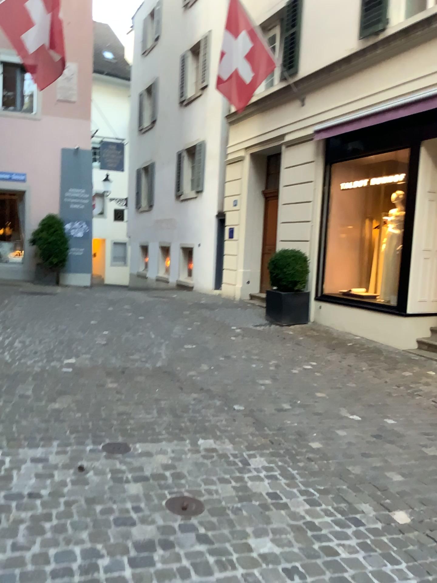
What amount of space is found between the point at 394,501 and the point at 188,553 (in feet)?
4.59

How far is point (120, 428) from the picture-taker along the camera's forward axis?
3.48m

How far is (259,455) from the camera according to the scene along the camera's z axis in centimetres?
329

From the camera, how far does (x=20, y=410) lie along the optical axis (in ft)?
11.8

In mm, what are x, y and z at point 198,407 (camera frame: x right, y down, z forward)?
(-168, 1048, 4137)

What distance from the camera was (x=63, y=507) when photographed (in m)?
2.38

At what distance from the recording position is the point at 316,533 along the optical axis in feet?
7.99

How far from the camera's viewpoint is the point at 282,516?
2547mm

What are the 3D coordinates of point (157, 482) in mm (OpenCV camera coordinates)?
(-344, 1124, 2750)

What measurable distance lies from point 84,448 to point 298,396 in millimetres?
2357

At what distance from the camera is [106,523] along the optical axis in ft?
7.52

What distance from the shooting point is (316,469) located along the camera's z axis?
3186mm

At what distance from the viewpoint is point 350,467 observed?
329 centimetres

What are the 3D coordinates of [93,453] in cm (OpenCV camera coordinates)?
(-78, 105, 303)
